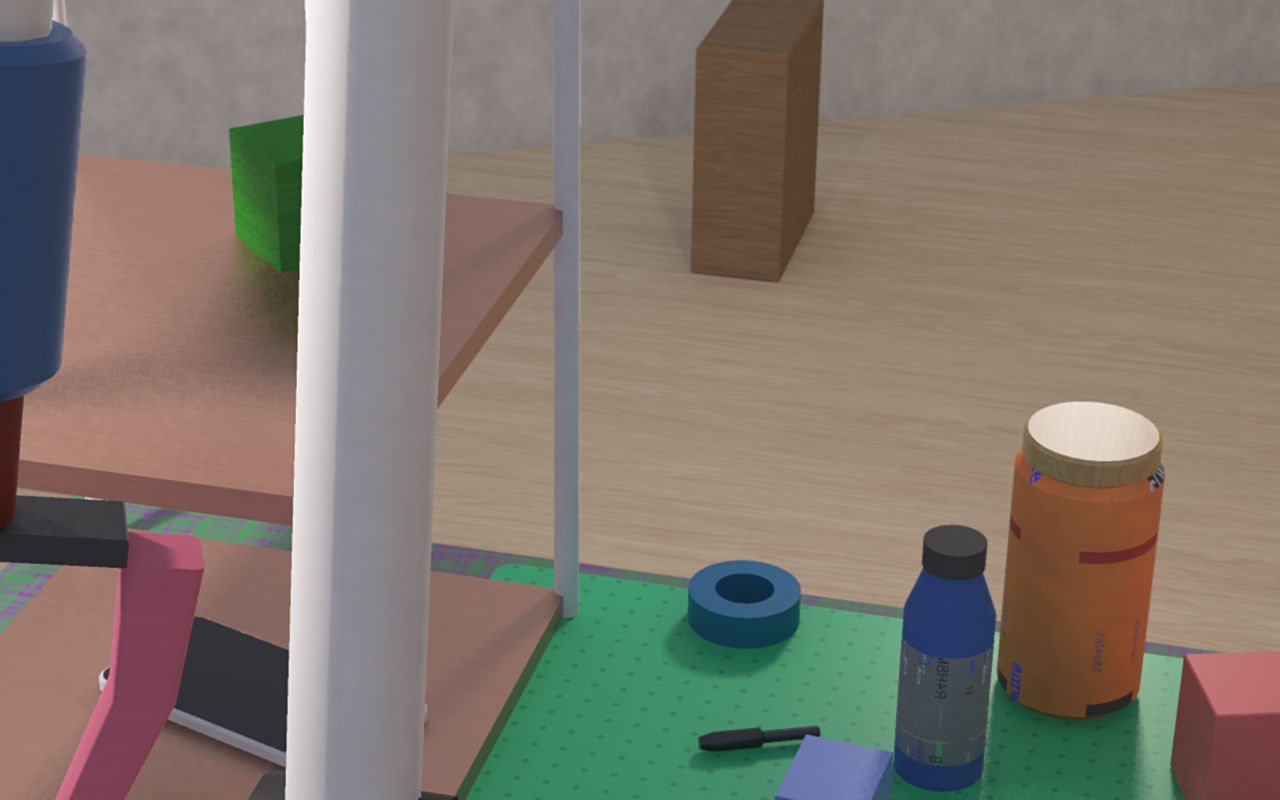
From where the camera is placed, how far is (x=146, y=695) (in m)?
0.518

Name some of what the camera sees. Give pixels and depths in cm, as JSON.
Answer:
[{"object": "jar", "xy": [1080, 560], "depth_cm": 124.7}, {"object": "bottle", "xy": [945, 664], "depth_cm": 120.5}]

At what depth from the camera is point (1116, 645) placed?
50.06 inches

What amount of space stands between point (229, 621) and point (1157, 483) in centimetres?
48.3

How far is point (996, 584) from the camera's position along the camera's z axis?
323.3 centimetres

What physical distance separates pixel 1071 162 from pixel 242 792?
11.607 feet

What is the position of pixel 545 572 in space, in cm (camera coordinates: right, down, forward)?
(-5.2, 9.6, 142.0)

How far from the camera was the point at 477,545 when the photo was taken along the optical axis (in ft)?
10.843

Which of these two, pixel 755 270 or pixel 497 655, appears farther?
pixel 755 270

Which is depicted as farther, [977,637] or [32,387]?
[977,637]

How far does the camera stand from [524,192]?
14.427ft

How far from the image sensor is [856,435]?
3.597m

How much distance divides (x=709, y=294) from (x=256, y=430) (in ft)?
9.797

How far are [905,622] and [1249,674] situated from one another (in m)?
0.165

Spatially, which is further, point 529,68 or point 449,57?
point 529,68

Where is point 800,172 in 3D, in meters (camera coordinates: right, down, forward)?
(0.259, -0.367, 4.134)

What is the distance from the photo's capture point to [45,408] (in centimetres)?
107.0

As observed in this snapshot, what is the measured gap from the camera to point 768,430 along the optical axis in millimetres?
3607
